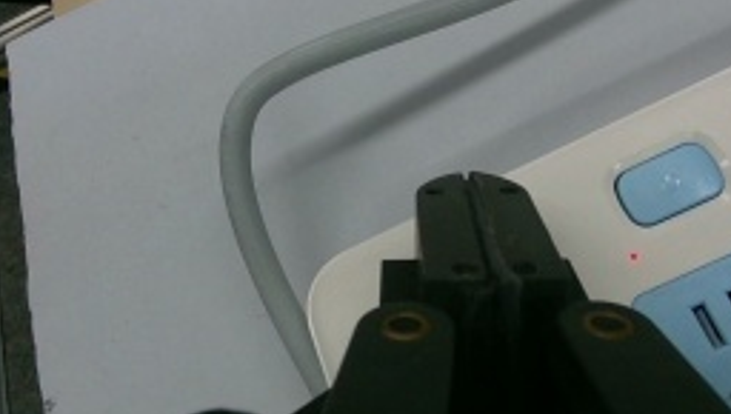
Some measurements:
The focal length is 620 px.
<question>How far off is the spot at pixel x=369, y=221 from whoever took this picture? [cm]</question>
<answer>That's 15.8 cm.</answer>
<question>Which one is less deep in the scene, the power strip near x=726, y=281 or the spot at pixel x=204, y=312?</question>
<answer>the power strip near x=726, y=281</answer>
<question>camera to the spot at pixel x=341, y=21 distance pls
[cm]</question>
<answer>Its depth is about 17.7 cm.</answer>
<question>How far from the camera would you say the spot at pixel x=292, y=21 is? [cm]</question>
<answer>Its depth is about 18.2 cm.</answer>
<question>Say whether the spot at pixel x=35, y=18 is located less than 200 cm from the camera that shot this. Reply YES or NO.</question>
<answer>YES</answer>
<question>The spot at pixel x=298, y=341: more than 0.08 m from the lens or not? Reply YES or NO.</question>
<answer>YES</answer>
